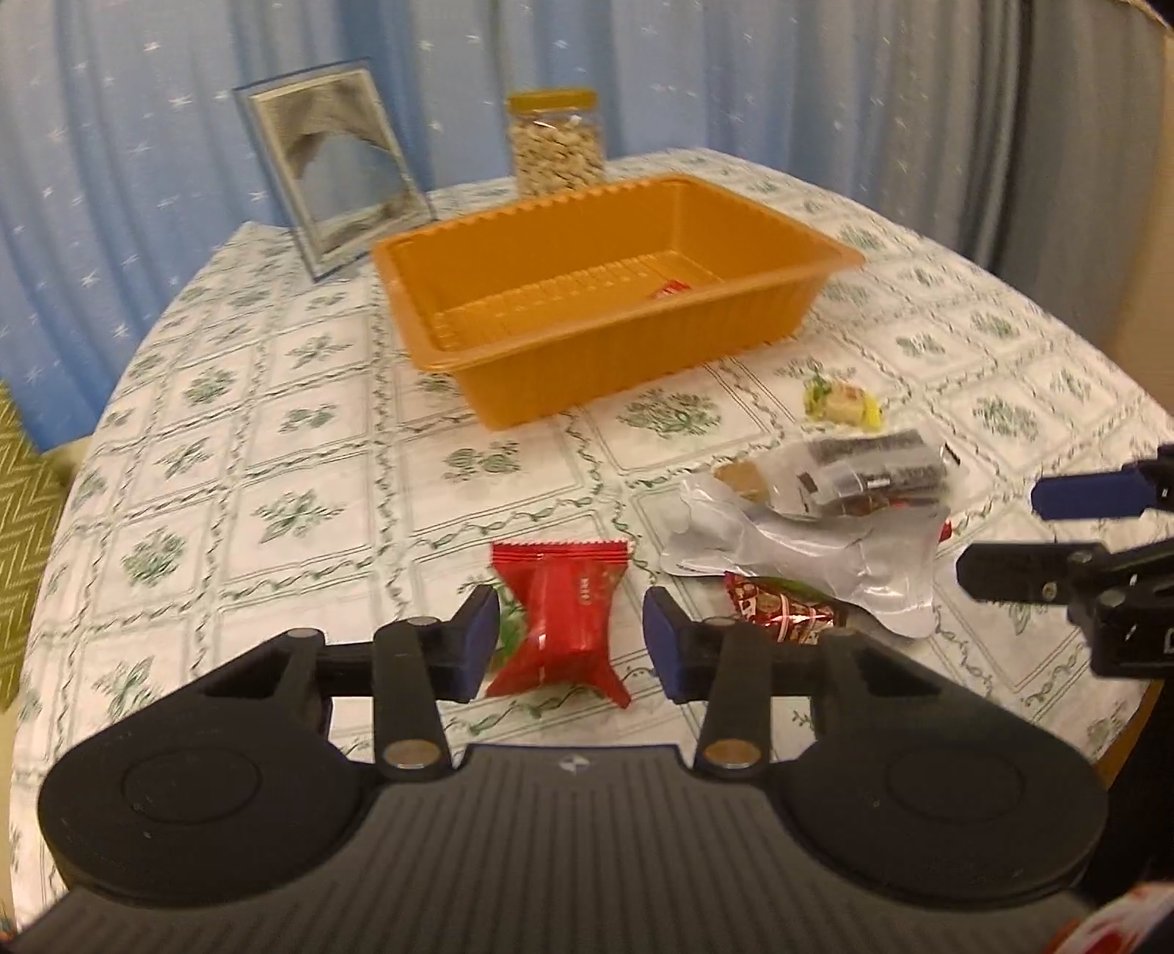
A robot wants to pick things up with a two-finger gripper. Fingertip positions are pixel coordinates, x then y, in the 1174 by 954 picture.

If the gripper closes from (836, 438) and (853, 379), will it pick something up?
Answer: Yes

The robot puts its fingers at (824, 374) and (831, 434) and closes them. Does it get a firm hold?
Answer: No

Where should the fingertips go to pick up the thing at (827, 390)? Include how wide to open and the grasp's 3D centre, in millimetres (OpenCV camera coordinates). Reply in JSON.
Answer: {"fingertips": [[810, 426], [872, 388]], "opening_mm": 61, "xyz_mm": [148, -31, 272]}

